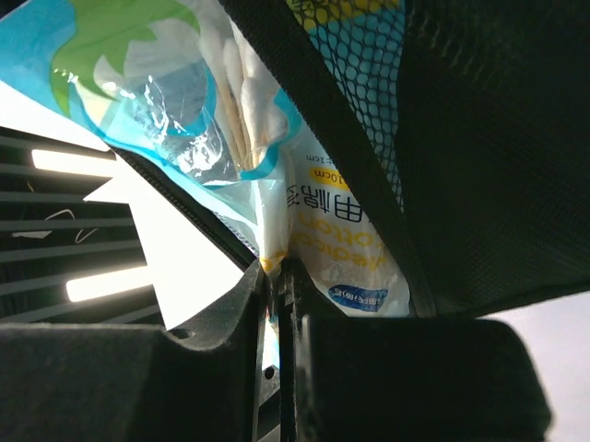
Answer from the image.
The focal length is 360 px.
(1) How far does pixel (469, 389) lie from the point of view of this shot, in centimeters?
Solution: 3.0 cm
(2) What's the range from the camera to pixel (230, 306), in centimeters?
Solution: 9.2 cm
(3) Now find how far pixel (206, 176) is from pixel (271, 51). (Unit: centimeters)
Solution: 4.4 cm
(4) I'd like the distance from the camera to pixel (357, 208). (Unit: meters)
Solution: 0.131 m
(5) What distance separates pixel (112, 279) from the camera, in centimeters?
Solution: 203.5 cm
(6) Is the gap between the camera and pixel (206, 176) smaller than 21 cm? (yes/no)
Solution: yes
